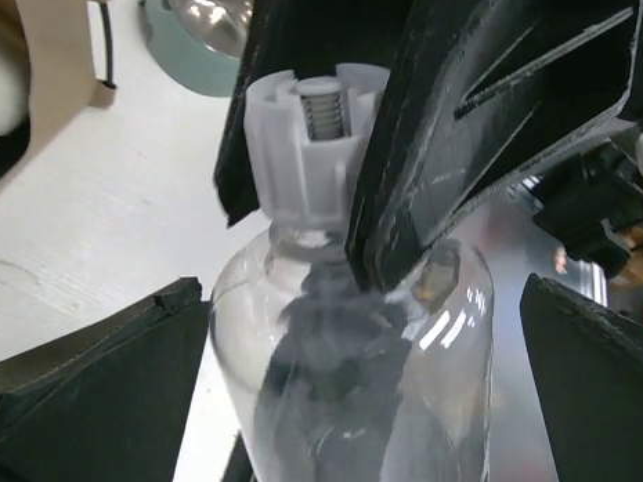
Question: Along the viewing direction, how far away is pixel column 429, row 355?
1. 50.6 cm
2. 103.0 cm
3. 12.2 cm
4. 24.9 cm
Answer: 3

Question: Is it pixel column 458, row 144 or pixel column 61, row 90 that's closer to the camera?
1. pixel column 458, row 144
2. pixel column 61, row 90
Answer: 1

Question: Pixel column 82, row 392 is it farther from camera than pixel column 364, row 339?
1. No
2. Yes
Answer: 1

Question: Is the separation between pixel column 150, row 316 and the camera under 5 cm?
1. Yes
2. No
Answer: 2

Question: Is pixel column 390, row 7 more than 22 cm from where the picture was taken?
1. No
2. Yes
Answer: 1

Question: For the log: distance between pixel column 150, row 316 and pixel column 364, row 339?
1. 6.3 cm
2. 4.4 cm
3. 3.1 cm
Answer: 2

